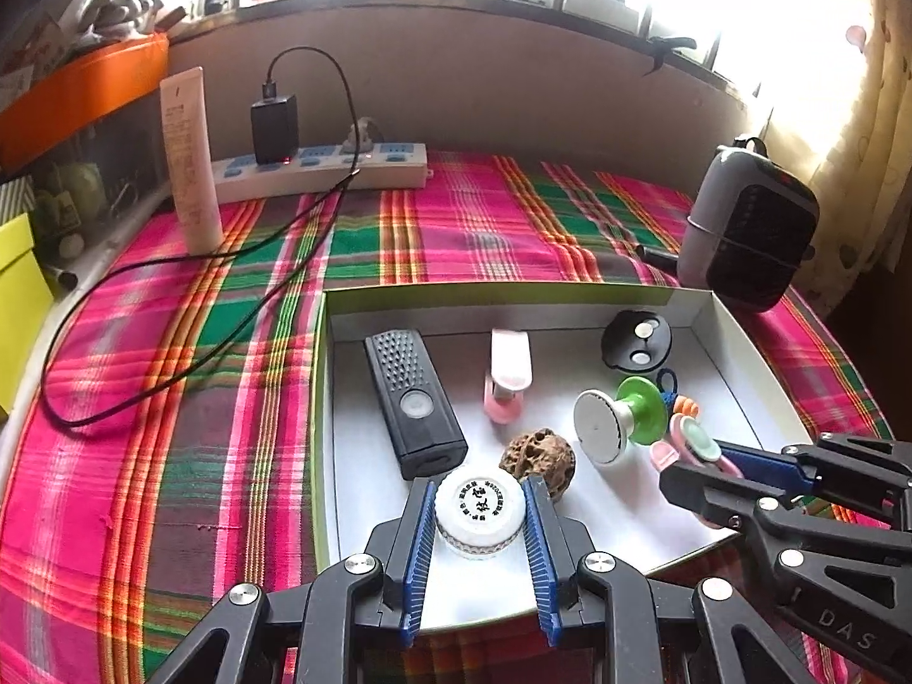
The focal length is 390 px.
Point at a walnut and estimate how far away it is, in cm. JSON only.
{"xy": [539, 459], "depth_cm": 13.9}
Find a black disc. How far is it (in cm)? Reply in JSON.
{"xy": [637, 341], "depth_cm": 20.3}
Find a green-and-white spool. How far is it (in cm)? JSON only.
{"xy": [617, 412], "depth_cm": 14.9}
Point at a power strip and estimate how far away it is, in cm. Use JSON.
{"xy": [320, 165], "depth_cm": 29.5}
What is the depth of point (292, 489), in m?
0.144
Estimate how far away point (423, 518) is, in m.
0.100
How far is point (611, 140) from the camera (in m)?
0.469
